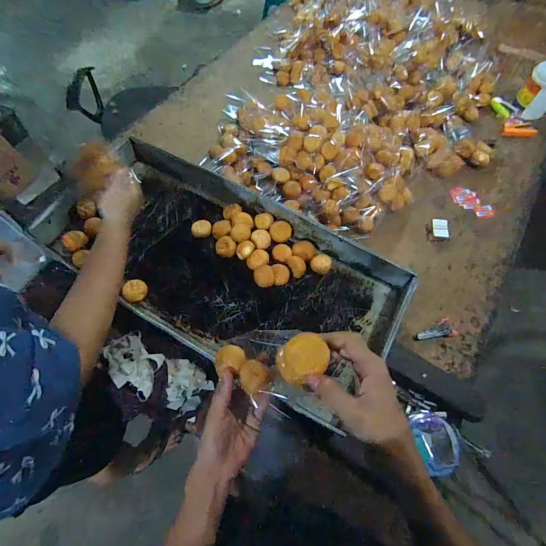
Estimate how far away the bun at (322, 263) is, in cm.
73.7
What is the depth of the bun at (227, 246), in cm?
74.6
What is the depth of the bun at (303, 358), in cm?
35.4
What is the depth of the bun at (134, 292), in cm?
70.3
